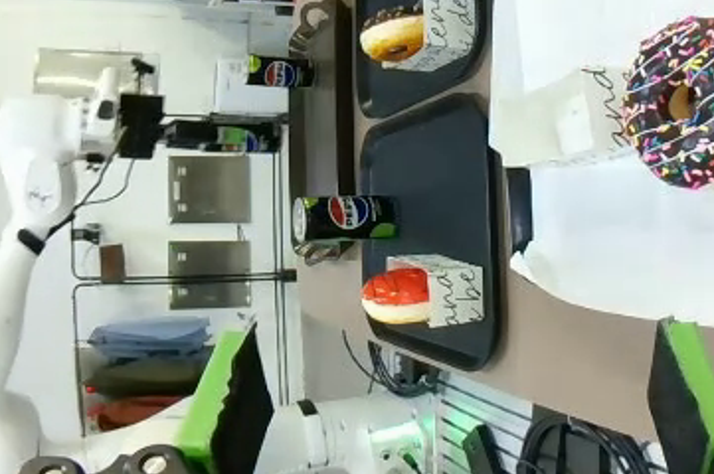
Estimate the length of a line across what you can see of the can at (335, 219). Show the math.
Actual size ≈ 10.8 cm
Edges: (294, 222), (395, 216)
Apparent size = √((395 - 294)² + (222 - 216)²) = 101 px
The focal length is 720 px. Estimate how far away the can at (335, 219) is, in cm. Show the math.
Distance from the camera = focal length × actual size / apparent size = 720 × 10.8 / 101 = 77.0 cm
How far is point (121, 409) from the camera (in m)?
3.282
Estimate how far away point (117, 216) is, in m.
3.496
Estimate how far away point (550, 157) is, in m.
0.473
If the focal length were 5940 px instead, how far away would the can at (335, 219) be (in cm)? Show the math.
Distance from the camera = focal length × actual size / apparent size = 5940 × 10.8 / 101 = 635.2 cm
